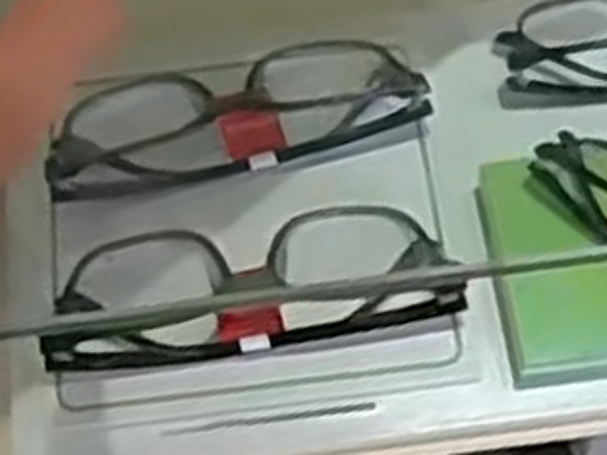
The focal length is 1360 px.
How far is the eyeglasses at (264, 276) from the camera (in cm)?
50.9
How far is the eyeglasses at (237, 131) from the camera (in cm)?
54.2
